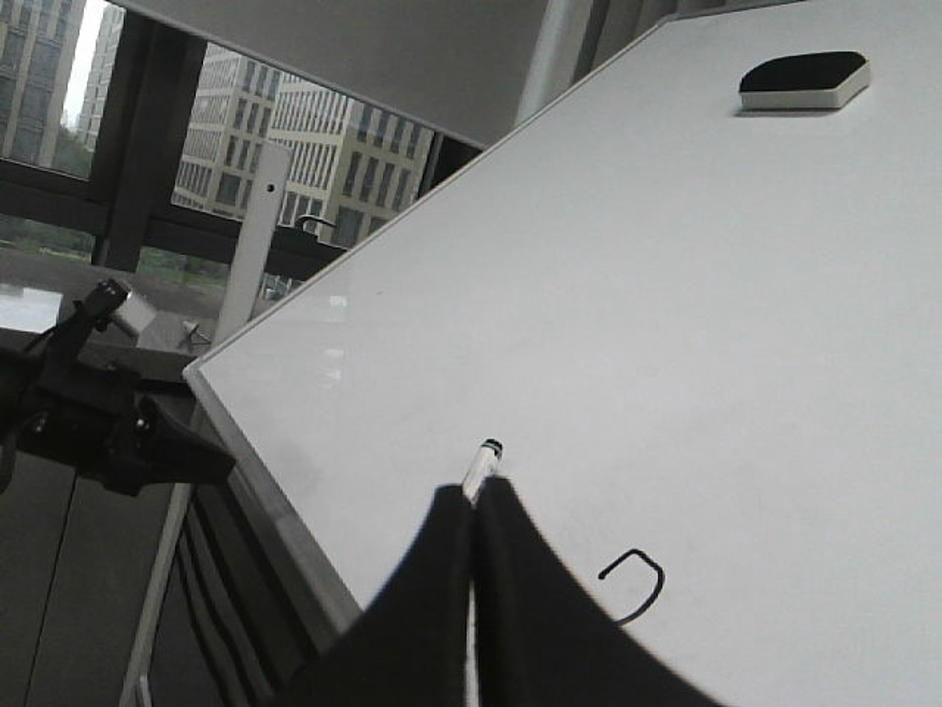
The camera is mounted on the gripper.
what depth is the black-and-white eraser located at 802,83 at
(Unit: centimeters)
about 66.6 centimeters

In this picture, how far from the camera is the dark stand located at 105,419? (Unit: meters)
about 0.435 meters

